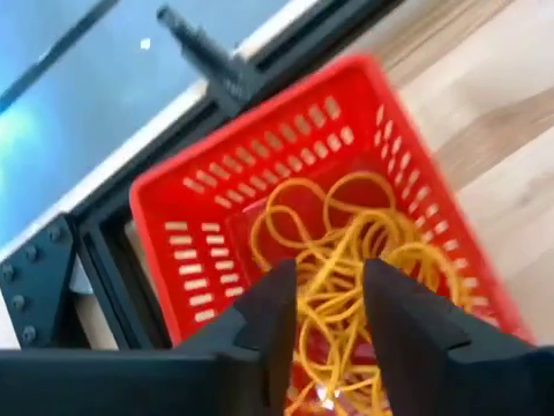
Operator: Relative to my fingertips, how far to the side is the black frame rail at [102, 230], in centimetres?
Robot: Left by 12.0 cm.
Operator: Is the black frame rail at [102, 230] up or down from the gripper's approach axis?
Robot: Down.
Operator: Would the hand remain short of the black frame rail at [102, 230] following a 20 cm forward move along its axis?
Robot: No.
